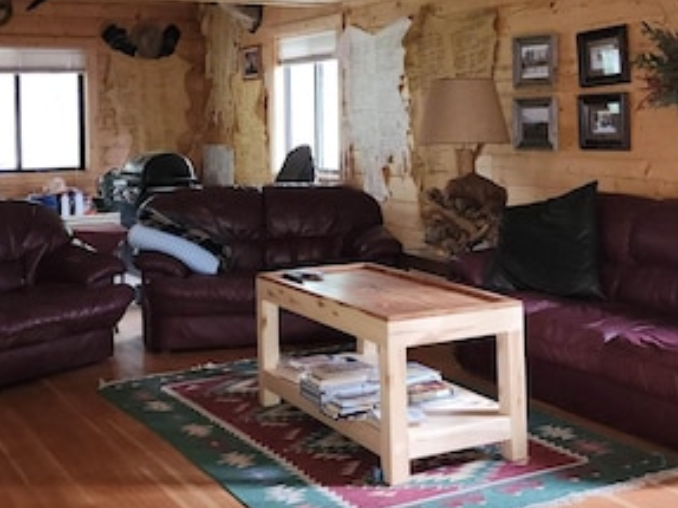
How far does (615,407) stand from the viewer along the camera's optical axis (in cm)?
429

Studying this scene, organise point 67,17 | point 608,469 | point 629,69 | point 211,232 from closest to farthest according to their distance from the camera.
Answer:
point 608,469 → point 629,69 → point 211,232 → point 67,17

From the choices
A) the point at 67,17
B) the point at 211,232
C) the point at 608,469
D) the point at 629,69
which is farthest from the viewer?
the point at 67,17

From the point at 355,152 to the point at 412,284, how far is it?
3301 millimetres

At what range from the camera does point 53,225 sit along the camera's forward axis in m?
6.03

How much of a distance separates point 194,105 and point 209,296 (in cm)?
445

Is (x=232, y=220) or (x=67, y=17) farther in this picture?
(x=67, y=17)

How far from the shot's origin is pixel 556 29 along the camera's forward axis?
18.6 feet

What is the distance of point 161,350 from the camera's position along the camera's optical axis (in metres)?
5.87

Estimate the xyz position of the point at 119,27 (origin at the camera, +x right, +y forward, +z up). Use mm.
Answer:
(-2060, 9421, 2125)

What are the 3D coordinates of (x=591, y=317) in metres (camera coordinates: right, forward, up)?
(1.11, 4.50, -0.27)

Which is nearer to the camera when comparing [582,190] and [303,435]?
[303,435]

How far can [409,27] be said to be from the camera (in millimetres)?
6918

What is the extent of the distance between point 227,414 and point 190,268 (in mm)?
1528

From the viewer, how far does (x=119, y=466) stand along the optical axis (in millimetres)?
4023

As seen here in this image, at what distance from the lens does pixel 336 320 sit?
4110mm

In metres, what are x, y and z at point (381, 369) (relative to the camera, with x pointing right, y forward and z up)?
(0.15, 3.73, -0.41)

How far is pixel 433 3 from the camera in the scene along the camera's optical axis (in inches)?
263

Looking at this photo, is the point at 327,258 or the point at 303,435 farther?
the point at 327,258

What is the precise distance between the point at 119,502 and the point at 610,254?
2646 mm

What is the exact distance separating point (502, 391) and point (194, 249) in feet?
8.52

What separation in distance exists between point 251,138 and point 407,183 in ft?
8.19

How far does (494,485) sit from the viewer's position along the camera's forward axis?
375 centimetres
